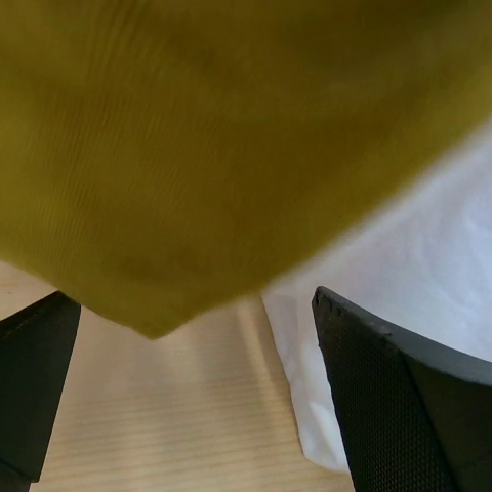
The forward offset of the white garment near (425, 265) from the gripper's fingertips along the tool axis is 9.2cm.
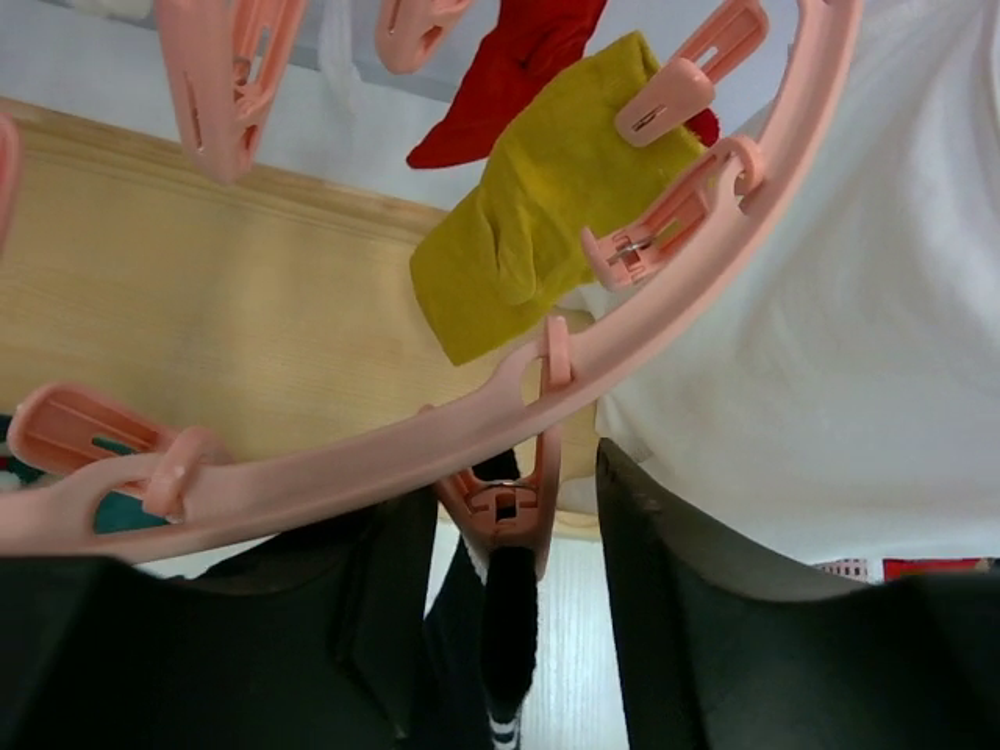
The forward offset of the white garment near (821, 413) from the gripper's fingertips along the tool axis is 11.1cm.
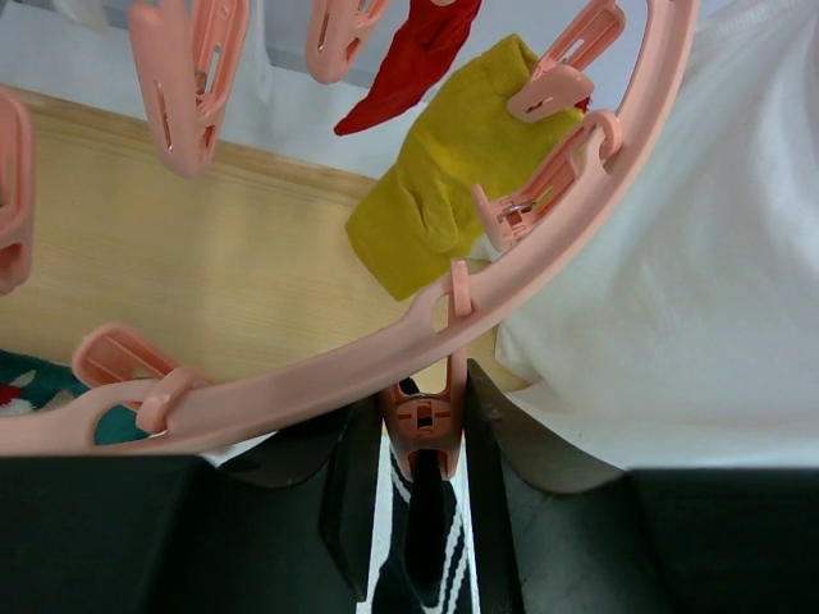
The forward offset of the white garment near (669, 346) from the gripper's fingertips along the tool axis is 11.1cm.
